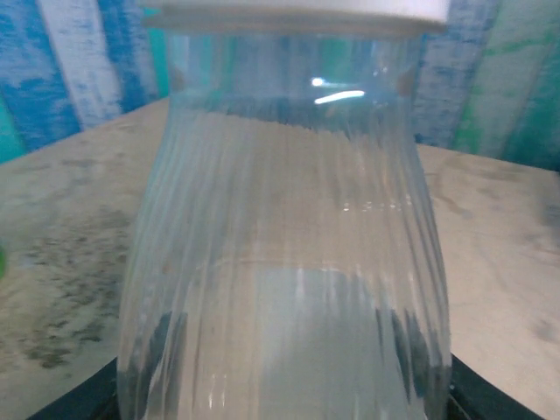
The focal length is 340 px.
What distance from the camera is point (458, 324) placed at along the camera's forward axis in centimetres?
27.6

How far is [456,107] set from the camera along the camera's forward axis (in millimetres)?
567

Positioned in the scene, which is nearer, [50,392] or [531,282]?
[50,392]

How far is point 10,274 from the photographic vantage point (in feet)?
0.99

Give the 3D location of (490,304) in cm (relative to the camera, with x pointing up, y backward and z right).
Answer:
(-8.2, -29.3, 18.1)

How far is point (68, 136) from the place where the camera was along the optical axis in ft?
1.83

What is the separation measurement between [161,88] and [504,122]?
64.7 cm

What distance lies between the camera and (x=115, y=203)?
1.301 feet

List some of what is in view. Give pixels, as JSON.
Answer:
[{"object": "clear bottle", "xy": [280, 262]}]

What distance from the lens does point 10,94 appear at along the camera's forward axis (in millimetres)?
469

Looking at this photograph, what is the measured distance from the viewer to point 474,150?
0.59 metres

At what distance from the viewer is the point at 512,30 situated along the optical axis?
48.3 centimetres

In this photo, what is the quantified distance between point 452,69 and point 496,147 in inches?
6.00

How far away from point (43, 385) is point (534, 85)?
677 mm

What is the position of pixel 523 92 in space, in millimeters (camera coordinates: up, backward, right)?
(180, -516, 370)

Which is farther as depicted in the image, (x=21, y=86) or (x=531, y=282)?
(x=21, y=86)

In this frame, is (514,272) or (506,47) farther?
(506,47)

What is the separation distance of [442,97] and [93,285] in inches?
22.55
